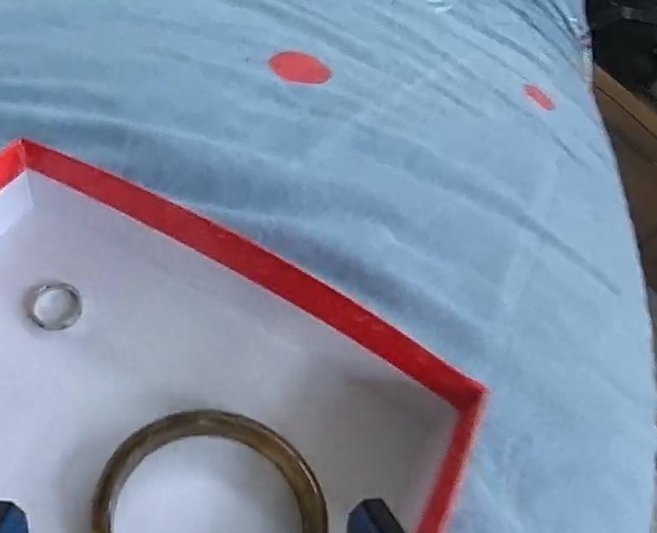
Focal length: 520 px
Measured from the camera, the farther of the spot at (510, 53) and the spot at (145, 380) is the spot at (510, 53).
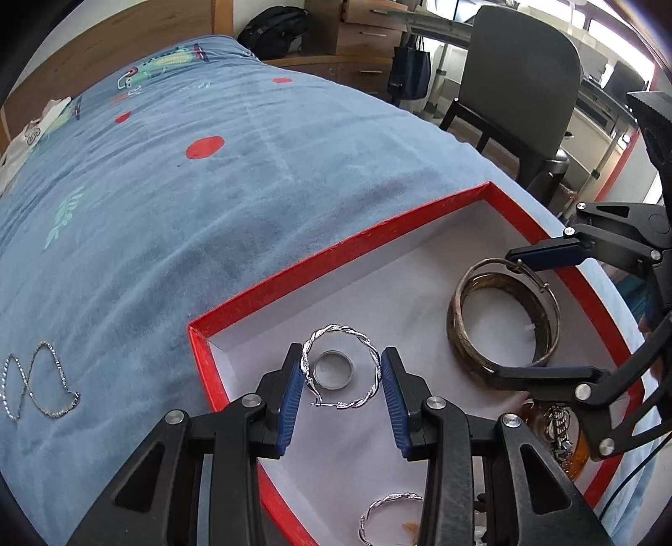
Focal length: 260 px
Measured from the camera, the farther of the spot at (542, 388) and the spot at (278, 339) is the spot at (278, 339).
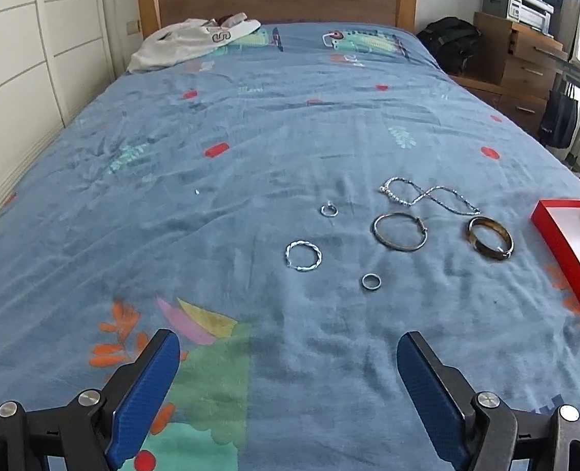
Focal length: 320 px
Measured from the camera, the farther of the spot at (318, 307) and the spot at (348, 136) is the spot at (348, 136).
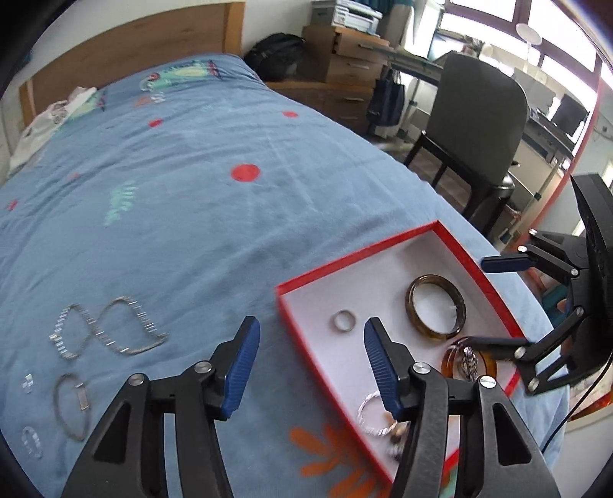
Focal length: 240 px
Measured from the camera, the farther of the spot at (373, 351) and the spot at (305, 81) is the spot at (305, 81).
